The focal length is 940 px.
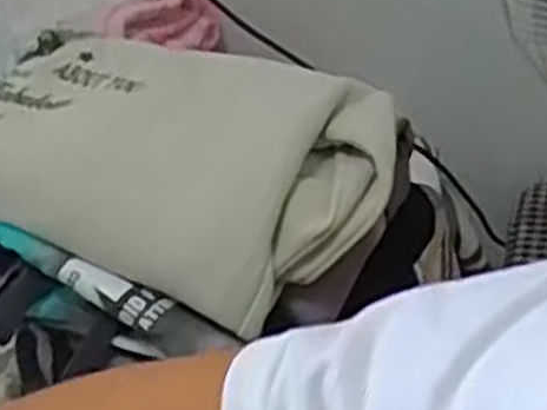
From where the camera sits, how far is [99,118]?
0.657m

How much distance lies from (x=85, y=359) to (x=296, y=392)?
37.5 centimetres

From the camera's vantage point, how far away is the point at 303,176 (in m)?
0.611

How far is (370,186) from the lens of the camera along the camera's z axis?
1.939ft

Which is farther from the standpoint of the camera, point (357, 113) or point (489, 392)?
point (357, 113)

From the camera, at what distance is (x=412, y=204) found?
0.714 meters

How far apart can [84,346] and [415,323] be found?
0.390m

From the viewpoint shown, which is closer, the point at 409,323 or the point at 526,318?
the point at 526,318

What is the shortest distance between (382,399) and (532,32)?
0.627 meters

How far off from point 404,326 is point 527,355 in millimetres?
48

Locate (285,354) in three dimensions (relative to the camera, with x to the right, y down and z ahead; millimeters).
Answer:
(4, 46, 291)

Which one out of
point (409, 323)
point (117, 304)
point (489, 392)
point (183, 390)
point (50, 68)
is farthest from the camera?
point (50, 68)

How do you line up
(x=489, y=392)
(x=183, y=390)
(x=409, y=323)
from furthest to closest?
(x=183, y=390)
(x=409, y=323)
(x=489, y=392)

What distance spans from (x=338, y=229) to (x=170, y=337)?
12.1 cm

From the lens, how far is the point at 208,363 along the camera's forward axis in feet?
1.075

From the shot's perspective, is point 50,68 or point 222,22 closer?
point 50,68

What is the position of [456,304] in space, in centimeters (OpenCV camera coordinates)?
(5.4, 2.9, 27.2)

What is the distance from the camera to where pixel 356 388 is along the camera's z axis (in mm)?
265

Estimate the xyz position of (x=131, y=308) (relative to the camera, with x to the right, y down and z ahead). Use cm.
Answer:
(-8.7, 6.3, 58.0)

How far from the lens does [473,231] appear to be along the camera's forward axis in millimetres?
1078

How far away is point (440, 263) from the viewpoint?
3.289 feet

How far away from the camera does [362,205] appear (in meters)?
0.594

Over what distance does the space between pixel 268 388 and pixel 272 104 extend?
0.357 metres
